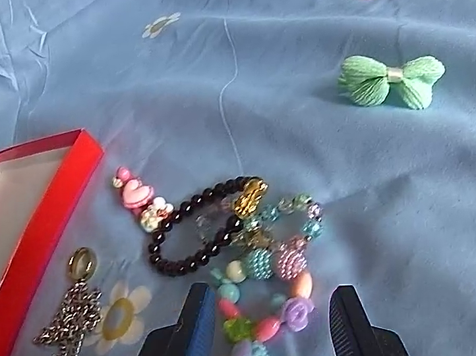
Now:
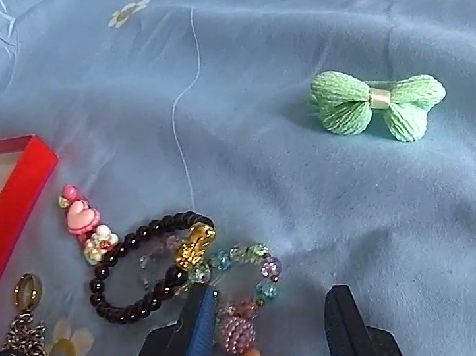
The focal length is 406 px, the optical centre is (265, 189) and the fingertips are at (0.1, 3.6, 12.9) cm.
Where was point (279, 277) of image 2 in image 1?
[322, 218]
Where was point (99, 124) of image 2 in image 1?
[147, 116]
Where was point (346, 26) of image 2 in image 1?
[363, 27]
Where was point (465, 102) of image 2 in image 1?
[462, 78]
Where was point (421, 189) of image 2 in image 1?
[431, 141]
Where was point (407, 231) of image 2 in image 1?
[422, 174]
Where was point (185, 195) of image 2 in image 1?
[233, 165]
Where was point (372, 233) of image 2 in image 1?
[395, 179]
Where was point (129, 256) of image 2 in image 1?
[184, 221]
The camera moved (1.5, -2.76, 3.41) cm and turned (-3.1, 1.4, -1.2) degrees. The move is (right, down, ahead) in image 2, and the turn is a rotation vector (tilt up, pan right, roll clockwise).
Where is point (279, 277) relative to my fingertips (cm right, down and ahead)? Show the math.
Same point in image 1: (322, 218)
Lens distortion: small
Without the rotation = (322, 218) rotated by (3.1, -1.4, 1.2) degrees = (311, 197)
Parallax in y = 197 - 277 = -80 px
Pixels from centre = 197 - 189 = 8 px
Depth = (focal length * move down - pixels from centre * move ahead) / parallax = (406 * (-2.76) - 8 * 3.41) / (-80) = (-1120.56 - 27.28) / (-80) = -1147.84 / (-80) = 14.3 cm
Right of the camera = (x - centre x) * depth / focal length = (279 - 265) * 14.3 / 406 = 0.5 cm
Down from the camera = (y - centre y) * depth / focal length = (277 - 189) * 14.3 / 406 = 3.1 cm
Offset = (right, down, depth) - fingertips = (0.5, 3.1, 14.3) - (0.1, 3.6, 12.9) = (0.4, -0.5, 1.4) cm
Is that point where the fingertips would close? no
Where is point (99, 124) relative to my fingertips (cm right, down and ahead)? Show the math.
Same point in image 1: (147, 116)
Lens distortion: too large to triangulate
Depth ~ 24.5 cm
Right of the camera ~ -10.8 cm
Down from the camera ~ -4.3 cm
Offset = (right, down, depth) - fingertips = (-10.8, -4.3, 24.5) - (0.1, 3.6, 12.9) = (-10.9, -7.9, 11.6) cm
Is that point where the fingertips would close? no
